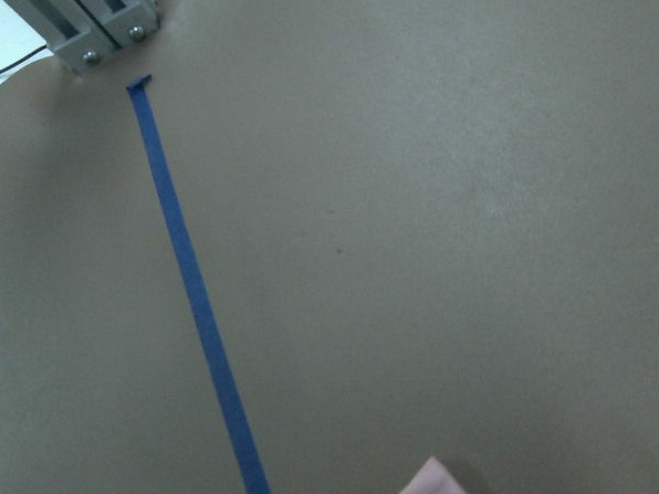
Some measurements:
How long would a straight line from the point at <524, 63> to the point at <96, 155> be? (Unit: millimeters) about 245 millimeters
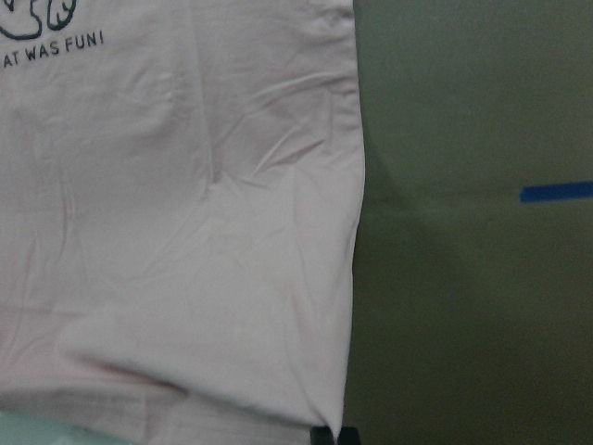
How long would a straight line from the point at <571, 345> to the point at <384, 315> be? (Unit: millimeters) about 122 millimeters
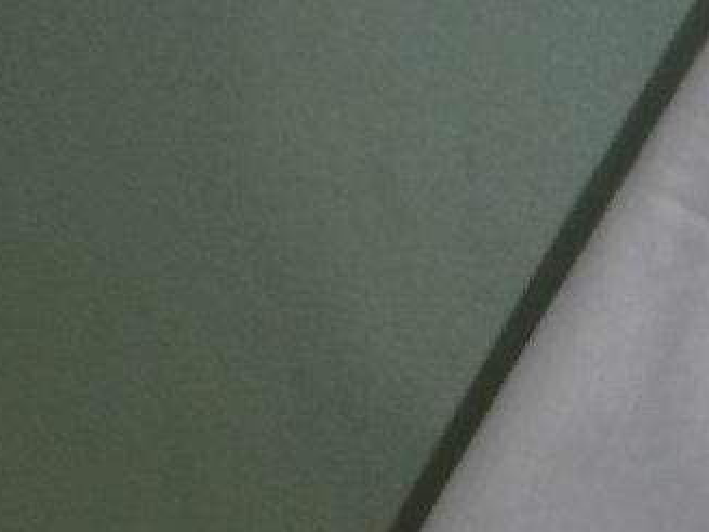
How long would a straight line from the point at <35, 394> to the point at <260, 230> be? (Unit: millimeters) about 40 millimeters
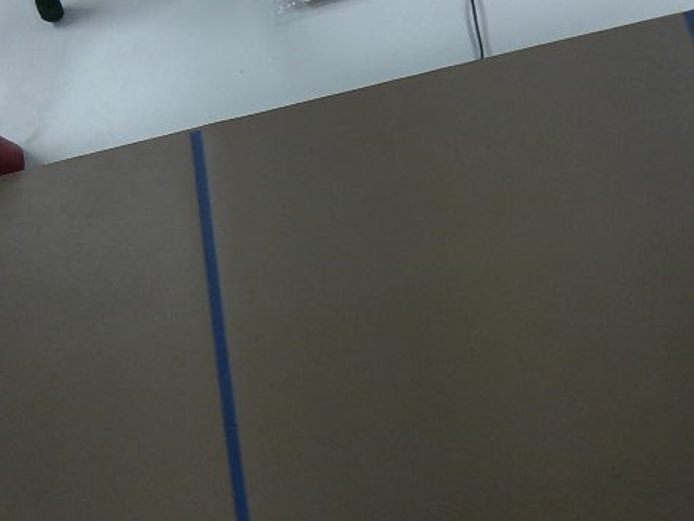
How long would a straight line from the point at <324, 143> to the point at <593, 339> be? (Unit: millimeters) about 251 millimeters
